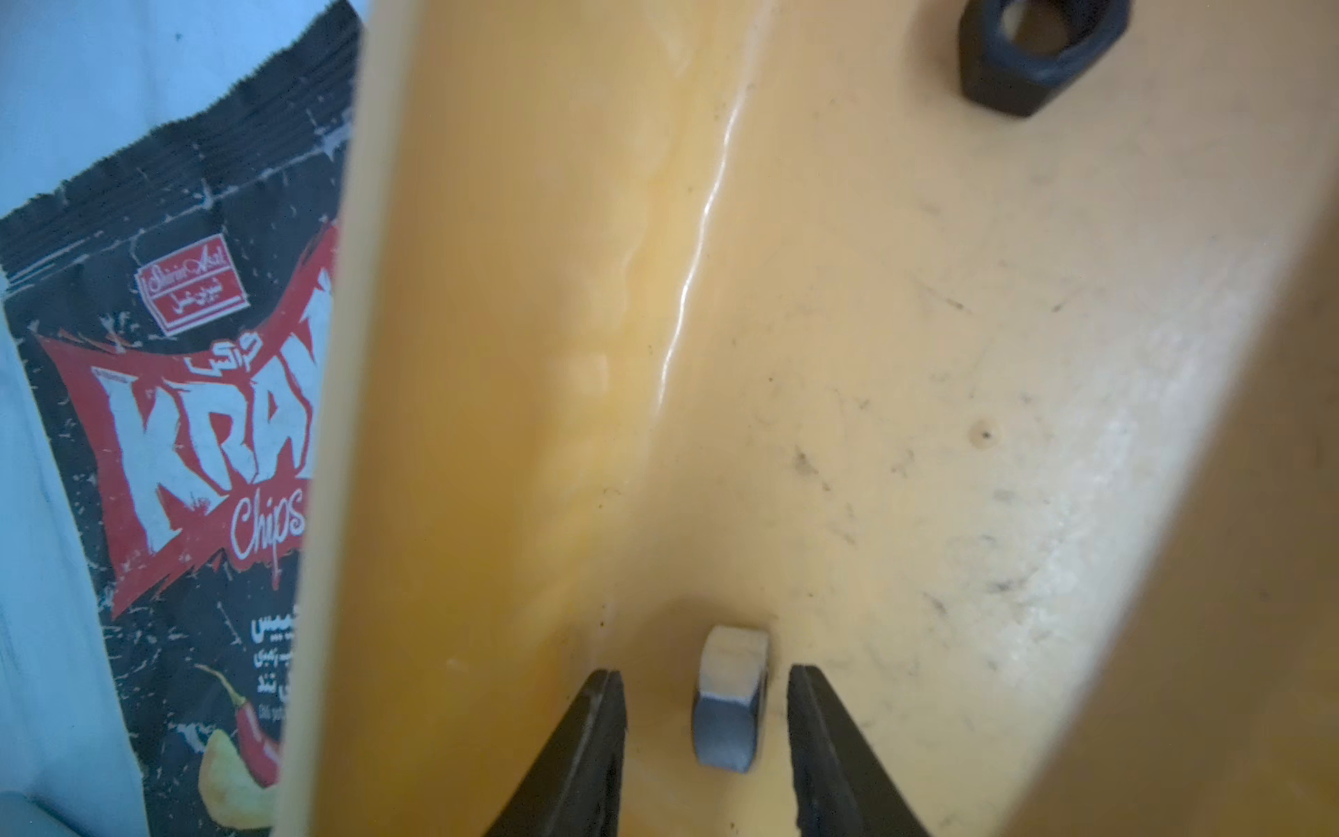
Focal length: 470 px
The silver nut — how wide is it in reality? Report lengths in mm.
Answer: 13
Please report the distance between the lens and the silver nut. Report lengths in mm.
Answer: 93
